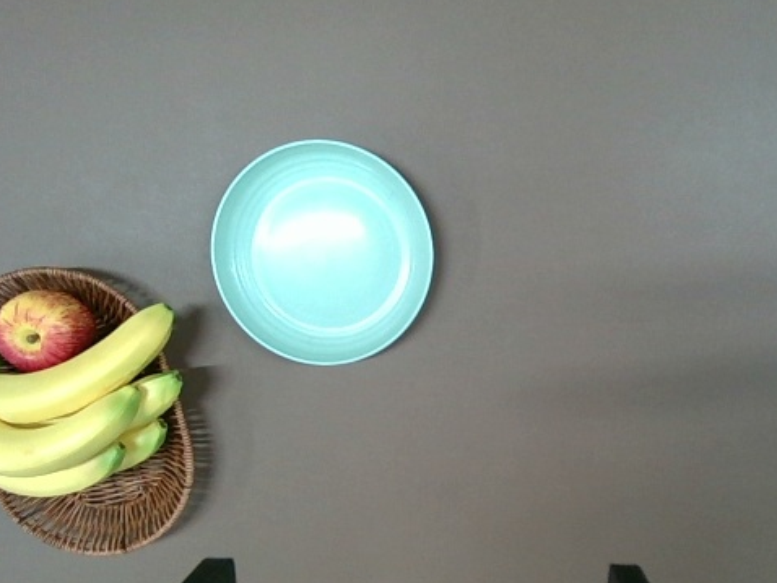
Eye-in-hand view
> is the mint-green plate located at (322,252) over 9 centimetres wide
yes
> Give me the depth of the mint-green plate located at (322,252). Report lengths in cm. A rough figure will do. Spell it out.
fifty-eight centimetres
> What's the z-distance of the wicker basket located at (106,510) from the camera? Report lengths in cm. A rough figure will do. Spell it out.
sixty-two centimetres
